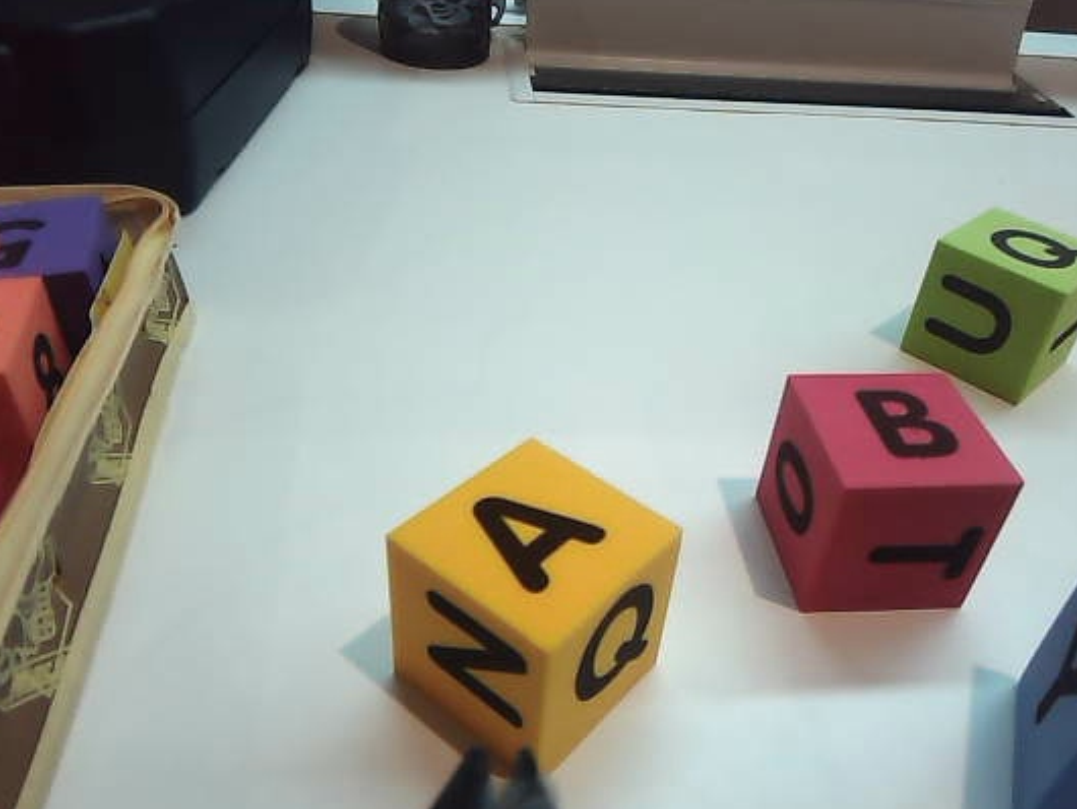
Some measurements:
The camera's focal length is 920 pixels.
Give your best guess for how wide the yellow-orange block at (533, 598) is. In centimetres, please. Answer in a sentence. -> The estimated width of the yellow-orange block at (533, 598) is 7.7 cm.
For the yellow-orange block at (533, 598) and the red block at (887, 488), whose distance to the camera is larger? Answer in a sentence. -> Between the red block at (887, 488) and the yellow-orange block at (533, 598), the one that lies farther from the camera is the red block.
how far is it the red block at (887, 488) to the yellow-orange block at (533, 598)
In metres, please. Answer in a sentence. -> From the red block at (887, 488) to the yellow-orange block at (533, 598) it is 0.100 m.
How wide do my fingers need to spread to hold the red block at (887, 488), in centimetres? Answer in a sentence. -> The physical width of the red block at (887, 488) comes out to 7.9 cm.
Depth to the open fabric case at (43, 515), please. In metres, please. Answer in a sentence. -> Along the camera's viewing axis, the open fabric case at (43, 515) is 0.209 m out.
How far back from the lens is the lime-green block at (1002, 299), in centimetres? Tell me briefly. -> The lime-green block at (1002, 299) sits 34.7 cm from the camera.
